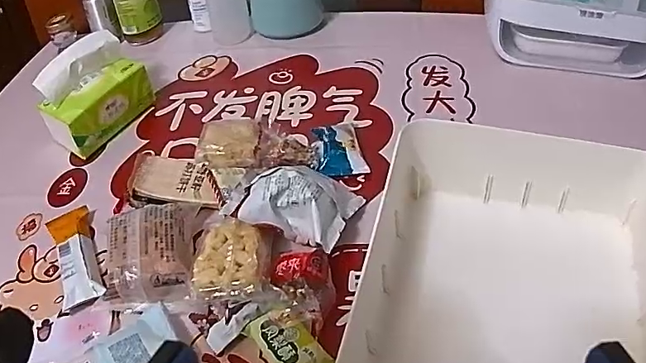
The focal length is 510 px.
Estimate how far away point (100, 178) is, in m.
0.535
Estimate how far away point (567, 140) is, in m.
0.437
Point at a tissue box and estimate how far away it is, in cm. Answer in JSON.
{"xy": [98, 110], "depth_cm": 54.3}
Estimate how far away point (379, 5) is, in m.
0.842
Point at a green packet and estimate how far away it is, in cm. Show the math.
Location: (290, 349)
Edge pixels: (266, 360), (311, 334)
Size in pixels = sqrt((311 - 266)**2 + (360 - 334)**2) = 52 px
Actual size ~ 4.1 cm
Distance = focal length * actual size / size in pixels = 510 * 4.1 / 52 = 40.2 cm
